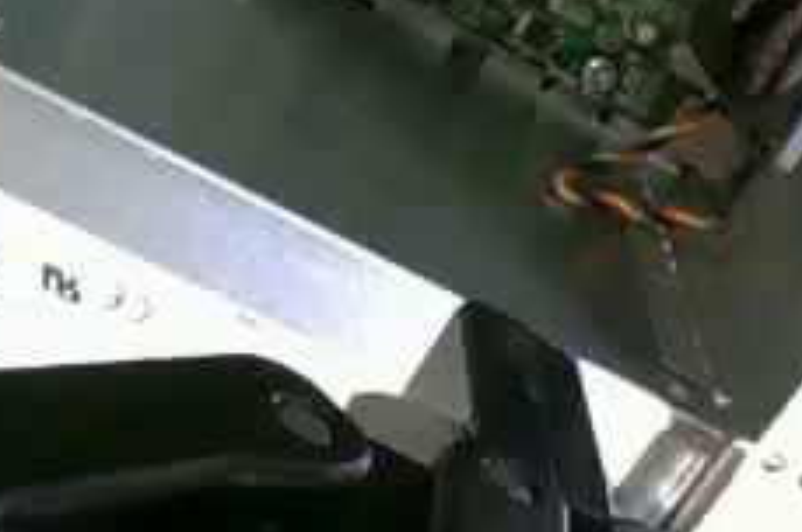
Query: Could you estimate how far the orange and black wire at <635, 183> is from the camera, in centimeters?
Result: 29.9
